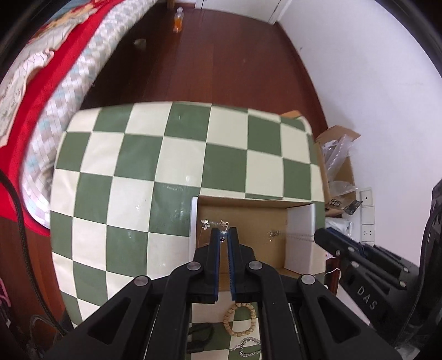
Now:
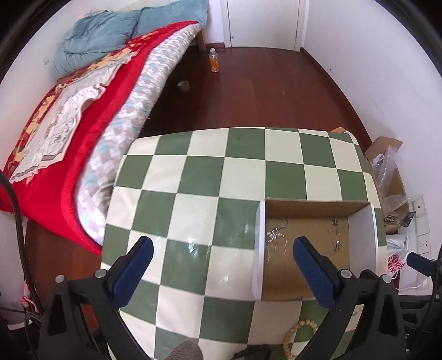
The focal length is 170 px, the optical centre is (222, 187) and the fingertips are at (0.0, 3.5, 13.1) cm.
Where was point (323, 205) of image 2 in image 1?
[260, 202]
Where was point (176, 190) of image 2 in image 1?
[113, 173]
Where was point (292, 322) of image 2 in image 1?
[229, 303]
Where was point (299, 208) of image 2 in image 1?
[234, 202]
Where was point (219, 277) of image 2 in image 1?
[157, 262]
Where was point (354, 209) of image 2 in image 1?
[294, 205]
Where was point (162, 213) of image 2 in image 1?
[100, 197]
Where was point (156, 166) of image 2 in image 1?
[94, 144]
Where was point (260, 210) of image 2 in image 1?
[192, 204]
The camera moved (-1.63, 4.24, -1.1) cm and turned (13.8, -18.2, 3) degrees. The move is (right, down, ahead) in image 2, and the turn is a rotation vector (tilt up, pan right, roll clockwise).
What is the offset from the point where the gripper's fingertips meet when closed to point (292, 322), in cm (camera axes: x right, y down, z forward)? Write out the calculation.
Match in image 1: (229, 303)
Lens distortion: too large to triangulate
Depth by eye ≈ 18.5 cm
Right of the camera ≈ 11.0 cm
Down from the camera ≈ 20.9 cm
Offset = (right, down, depth) - fingertips = (11.0, 20.9, 18.5) - (0.0, 3.5, 13.1) = (11.0, 17.4, 5.4) cm
Is that point where the fingertips would close? no
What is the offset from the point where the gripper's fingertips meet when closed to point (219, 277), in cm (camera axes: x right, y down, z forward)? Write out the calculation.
Match in image 1: (157, 262)
Lens distortion: significant, but it mostly cancels in the depth
Corrected for the turn = (157, 262) rotated by (-13.8, 18.2, -3) degrees = (214, 313)
Disparity in y = 313 - 277 = 36 px
Pixels from centre = 313 - 187 = 126 px
Depth = (focal length * move down - pixels from centre * move ahead) / disparity = (170 * 4.24 - 126 * (-1.1)) / 36 = (720.8 - (-138.6)) / 36 = 859.4 / 36 = 23.9 cm
Right of the camera ≈ -0.4 cm
Down from the camera ≈ 13.9 cm
Offset = (right, down, depth) - fingertips = (-0.4, 13.9, 23.9) - (0.0, 3.5, 13.1) = (-0.4, 10.4, 10.8) cm
Is that point where the fingertips would close? no
